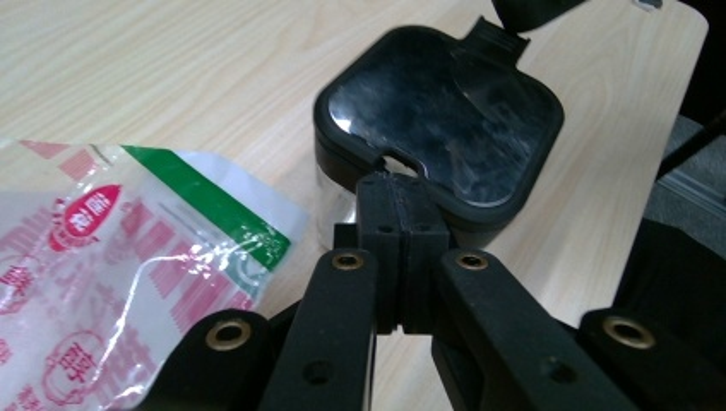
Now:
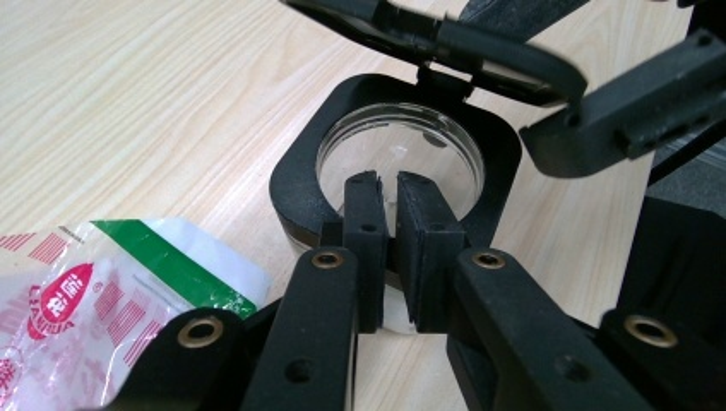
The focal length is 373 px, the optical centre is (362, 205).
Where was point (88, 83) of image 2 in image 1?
[114, 25]
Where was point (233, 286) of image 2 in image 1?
[265, 219]
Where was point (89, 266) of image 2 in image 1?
[117, 187]
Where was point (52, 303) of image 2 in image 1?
[75, 219]
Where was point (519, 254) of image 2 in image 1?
[525, 241]
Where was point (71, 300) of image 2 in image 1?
[96, 217]
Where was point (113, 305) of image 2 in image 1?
[141, 225]
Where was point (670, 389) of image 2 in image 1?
on the gripper
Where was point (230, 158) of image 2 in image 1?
[253, 115]
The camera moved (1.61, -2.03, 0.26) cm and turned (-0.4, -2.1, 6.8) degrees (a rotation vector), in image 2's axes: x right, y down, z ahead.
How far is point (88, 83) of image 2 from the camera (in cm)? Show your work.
Same point in image 1: (114, 25)
Lens distortion: small
Corrected for the turn = (114, 25) rotated by (0.4, 2.1, -6.8) degrees = (113, 55)
Shift in y = 55 - 83 = -28 px
Pixels from centre = 55 - 205 = -150 px
Depth = (focal length * move down - pixels from centre * move ahead) / shift = (373 * (-2.03) - (-150) * 0.26) / (-28) = (-757.19 - (-39)) / (-28) = -718.19 / (-28) = 25.6 cm
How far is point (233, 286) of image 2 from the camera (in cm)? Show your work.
Same point in image 1: (265, 219)
Lens distortion: small
Corrected for the turn = (265, 219) rotated by (0.4, 2.1, -6.8) degrees = (282, 227)
Shift in y = 227 - 286 = -59 px
Pixels from centre = 227 - 205 = 22 px
Depth = (focal length * move down - pixels from centre * move ahead) / shift = (373 * (-2.03) - 22 * 0.26) / (-59) = (-757.19 - 5.72) / (-59) = -762.91 / (-59) = 12.9 cm
